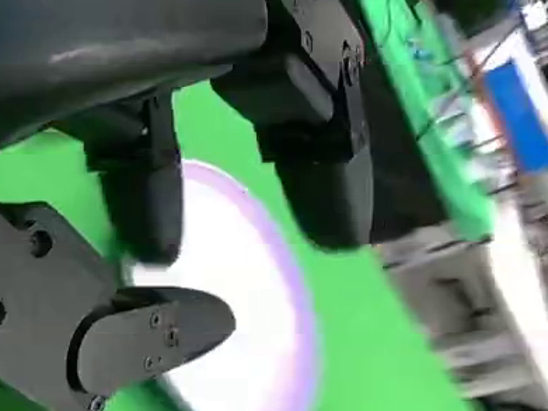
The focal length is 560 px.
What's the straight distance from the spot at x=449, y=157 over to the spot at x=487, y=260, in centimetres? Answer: ~22.7 centimetres
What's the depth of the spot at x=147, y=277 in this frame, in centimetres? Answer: ~32.5 centimetres
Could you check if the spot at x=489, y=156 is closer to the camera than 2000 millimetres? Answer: Yes
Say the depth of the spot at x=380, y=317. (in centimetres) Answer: ~62.7 centimetres
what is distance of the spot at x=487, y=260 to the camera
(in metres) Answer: ~1.080 metres
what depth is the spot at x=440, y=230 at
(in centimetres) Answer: ~106.1 centimetres
